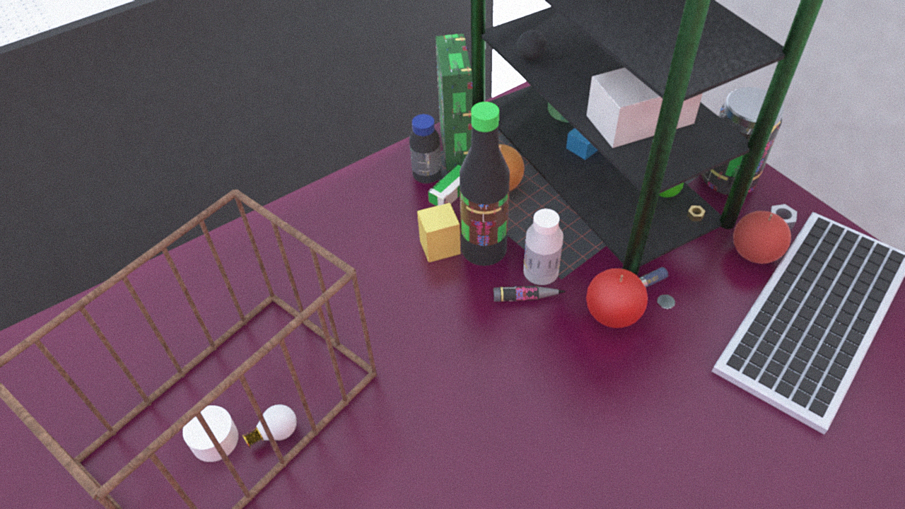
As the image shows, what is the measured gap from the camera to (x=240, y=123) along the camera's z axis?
1.308 m

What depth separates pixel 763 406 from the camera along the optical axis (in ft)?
2.686

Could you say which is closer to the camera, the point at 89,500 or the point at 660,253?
the point at 89,500

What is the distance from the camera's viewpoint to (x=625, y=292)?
84.7 centimetres

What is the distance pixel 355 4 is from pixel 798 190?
78.7cm

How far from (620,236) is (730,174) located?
0.174 meters

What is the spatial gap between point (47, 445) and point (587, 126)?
26.45 inches

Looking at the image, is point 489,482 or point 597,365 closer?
point 489,482

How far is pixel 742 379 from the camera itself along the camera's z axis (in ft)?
2.709

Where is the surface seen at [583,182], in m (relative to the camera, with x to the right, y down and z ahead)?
(0.186, -0.103, 1.046)

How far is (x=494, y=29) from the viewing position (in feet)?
3.487

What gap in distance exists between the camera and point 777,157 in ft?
4.732

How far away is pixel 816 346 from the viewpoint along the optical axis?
0.847 m

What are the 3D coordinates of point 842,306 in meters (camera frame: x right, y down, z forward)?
(0.468, 0.062, 0.883)

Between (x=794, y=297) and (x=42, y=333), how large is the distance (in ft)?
2.689

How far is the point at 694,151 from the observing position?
2.905 feet

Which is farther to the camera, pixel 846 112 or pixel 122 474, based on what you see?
pixel 846 112
